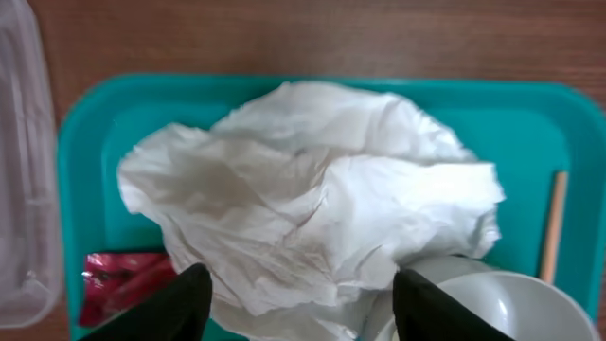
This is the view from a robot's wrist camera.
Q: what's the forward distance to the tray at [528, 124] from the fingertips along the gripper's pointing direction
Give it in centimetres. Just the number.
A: 9.6
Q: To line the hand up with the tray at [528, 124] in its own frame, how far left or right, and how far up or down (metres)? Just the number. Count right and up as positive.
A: [0.128, 0.020]
